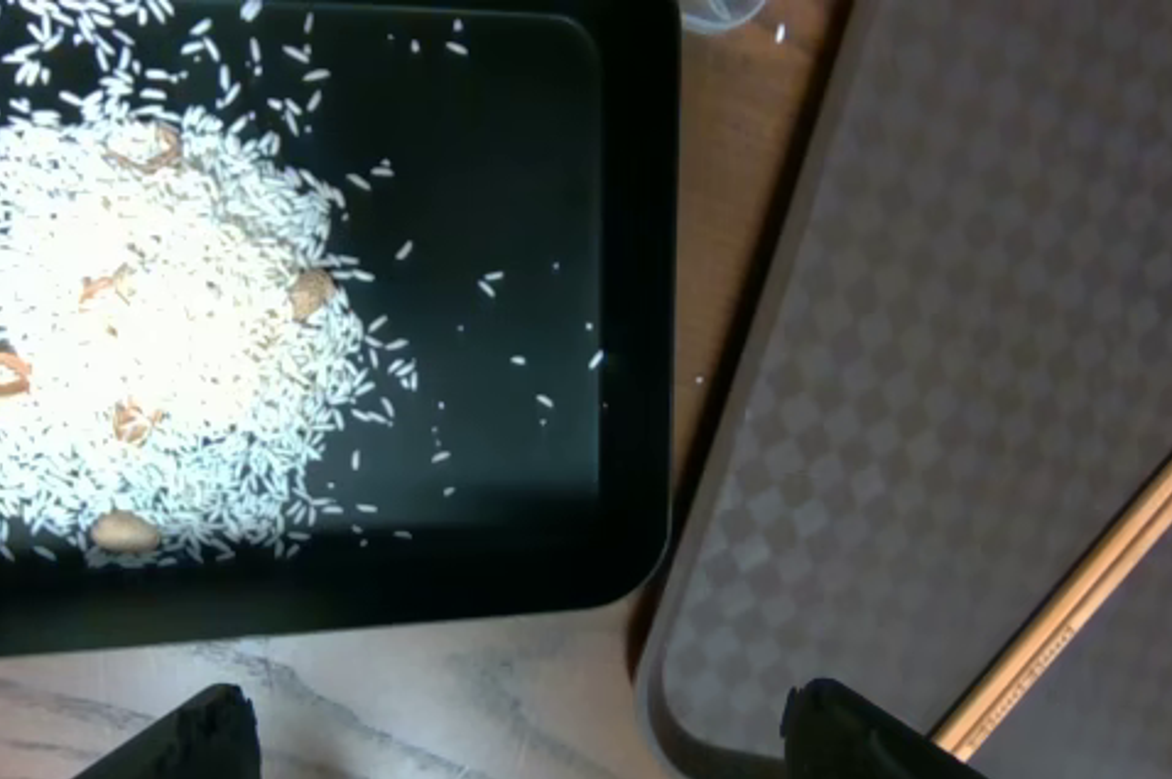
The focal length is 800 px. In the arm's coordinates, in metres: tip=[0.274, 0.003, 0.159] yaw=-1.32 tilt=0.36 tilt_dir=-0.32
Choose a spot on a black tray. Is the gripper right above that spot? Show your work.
Black tray: pixel (523, 131)
Going straight down, the gripper lands at: (410, 469)
Error right in the image ≈ 0.035 m
Error up in the image ≈ 0.106 m
Image right, in the arm's axes = (cos(yaw), sin(yaw)) = (cos(-1.32), sin(-1.32)) = (0.248, -0.969)
Image up, in the arm's axes = (-sin(yaw), cos(yaw)) = (0.969, 0.248)
Move = error right × image right + error up × image up = 0.035 × (0.248, -0.969) + 0.106 × (0.969, 0.248) = (0.111, -0.008) m
Target = tip + move = (0.274, 0.003) + (0.111, -0.008) = (0.385, -0.005) m
Length of the move = √(0.111² + (-0.008)²) = 0.111 m
Lined up (within 0.02 m)? 0.111 ≥ 0.02, so no
